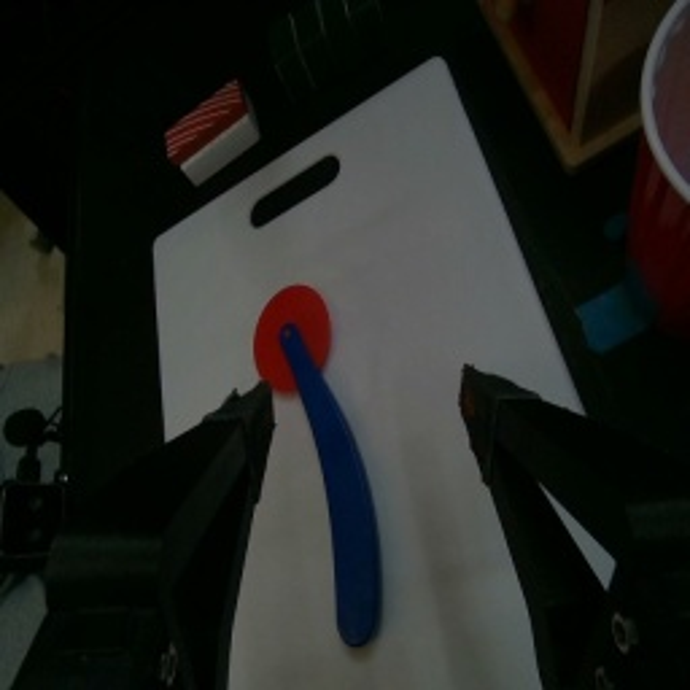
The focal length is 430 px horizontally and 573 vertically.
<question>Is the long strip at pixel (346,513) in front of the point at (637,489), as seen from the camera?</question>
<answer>no</answer>
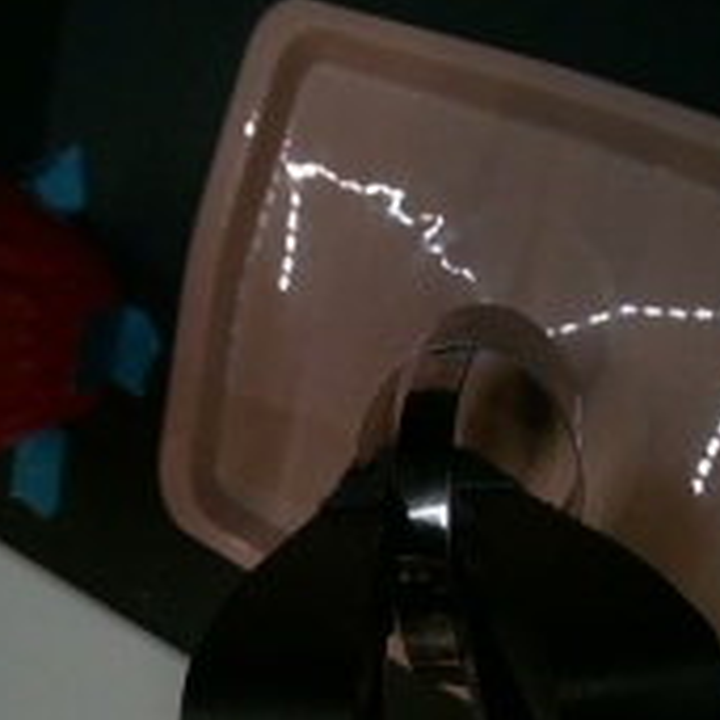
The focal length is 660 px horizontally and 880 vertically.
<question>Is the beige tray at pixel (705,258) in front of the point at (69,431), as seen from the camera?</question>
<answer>yes</answer>
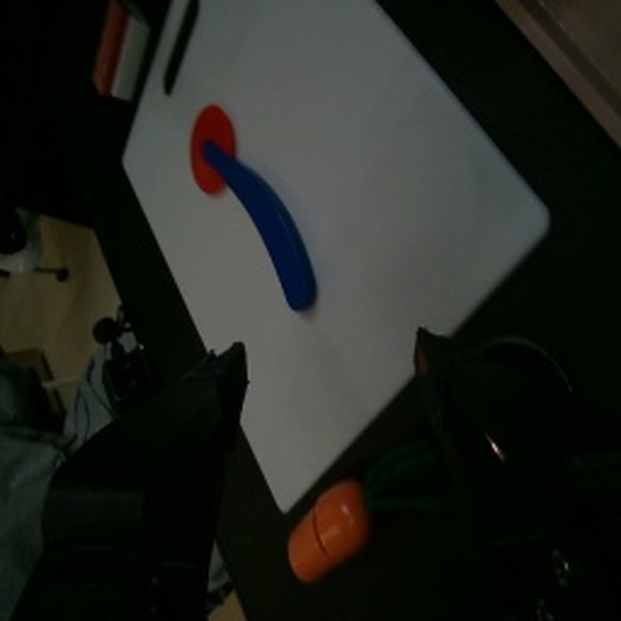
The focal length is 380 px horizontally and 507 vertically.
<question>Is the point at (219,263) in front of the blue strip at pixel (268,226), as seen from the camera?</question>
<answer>no</answer>
